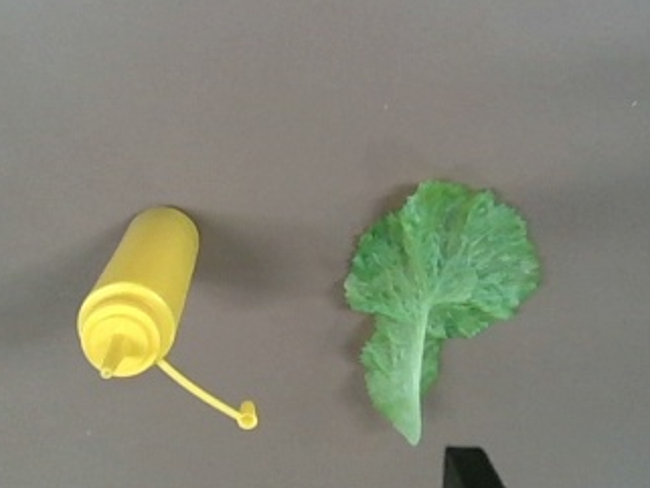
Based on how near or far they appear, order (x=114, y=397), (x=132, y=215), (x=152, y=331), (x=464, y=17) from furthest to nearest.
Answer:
(x=114, y=397), (x=132, y=215), (x=464, y=17), (x=152, y=331)

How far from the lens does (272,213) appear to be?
1.658 ft

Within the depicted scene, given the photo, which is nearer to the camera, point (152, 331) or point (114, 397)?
point (152, 331)

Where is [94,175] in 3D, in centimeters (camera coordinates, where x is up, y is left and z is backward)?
(4.4, 14.7, -48.9)

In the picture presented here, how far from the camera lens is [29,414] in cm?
54.5

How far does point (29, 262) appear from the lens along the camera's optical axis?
50.6cm

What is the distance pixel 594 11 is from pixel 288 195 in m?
0.218

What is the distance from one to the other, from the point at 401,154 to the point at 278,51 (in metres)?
0.102

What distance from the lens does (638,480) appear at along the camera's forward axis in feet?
1.947

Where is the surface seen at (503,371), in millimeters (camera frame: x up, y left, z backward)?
(-86, -121, -556)

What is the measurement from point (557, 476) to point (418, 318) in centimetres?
17.8

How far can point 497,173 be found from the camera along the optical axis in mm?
506

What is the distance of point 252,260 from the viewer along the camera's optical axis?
0.516m

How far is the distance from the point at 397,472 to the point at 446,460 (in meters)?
0.447

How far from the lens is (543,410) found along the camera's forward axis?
568mm

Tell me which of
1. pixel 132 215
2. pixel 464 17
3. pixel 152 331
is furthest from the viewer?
pixel 132 215

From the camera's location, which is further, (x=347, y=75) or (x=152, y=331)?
(x=347, y=75)

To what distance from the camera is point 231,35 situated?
0.464 meters

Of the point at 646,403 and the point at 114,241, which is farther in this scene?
the point at 646,403

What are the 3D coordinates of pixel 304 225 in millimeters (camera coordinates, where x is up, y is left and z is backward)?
(13, 14, -510)

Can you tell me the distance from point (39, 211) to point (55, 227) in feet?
0.048

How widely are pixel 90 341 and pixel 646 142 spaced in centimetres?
36.0

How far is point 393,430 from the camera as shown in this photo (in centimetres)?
56.7
